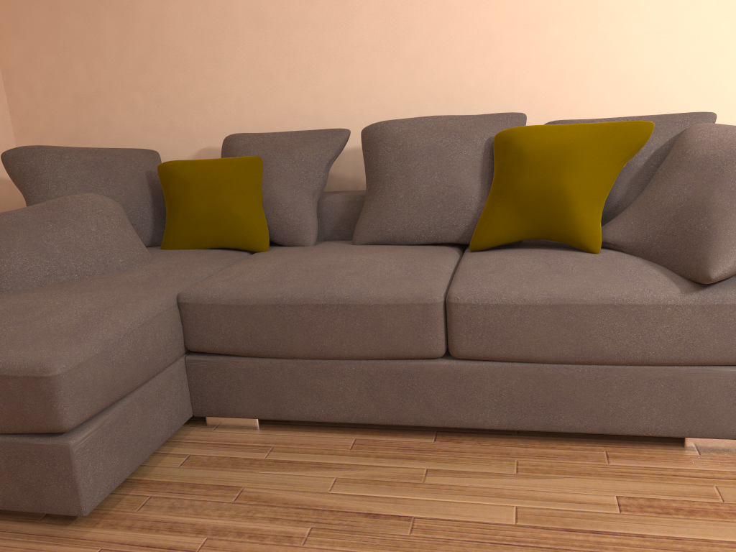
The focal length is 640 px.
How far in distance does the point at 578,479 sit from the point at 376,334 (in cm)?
79

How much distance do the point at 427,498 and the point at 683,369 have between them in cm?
90

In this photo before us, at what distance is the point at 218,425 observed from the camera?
2.49 meters

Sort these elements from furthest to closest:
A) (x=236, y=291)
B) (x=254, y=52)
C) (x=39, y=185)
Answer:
(x=254, y=52) → (x=39, y=185) → (x=236, y=291)

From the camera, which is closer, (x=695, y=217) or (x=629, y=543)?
(x=629, y=543)

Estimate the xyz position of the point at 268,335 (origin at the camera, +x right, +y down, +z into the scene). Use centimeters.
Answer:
(-36, 21, 229)

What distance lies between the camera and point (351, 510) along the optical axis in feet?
6.23

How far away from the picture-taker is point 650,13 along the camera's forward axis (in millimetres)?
3039

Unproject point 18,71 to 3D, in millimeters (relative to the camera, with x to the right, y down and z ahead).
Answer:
(-2131, -1246, 3884)

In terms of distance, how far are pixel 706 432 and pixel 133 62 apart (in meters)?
3.43

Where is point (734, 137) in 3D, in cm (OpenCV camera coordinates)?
(124, -47, 216)

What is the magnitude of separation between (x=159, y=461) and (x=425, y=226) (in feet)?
4.68

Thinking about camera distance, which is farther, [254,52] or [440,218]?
[254,52]

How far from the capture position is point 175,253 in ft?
9.68

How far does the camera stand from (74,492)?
185 cm

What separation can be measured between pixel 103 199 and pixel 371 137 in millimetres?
1253

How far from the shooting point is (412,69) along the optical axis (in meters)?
3.35

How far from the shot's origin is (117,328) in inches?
80.6

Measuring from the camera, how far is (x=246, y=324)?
2306mm

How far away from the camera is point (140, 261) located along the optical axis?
270cm

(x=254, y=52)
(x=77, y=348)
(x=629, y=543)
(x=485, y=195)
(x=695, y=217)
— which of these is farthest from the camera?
(x=254, y=52)

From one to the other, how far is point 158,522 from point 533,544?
1.09 m

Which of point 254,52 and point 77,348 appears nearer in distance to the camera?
point 77,348
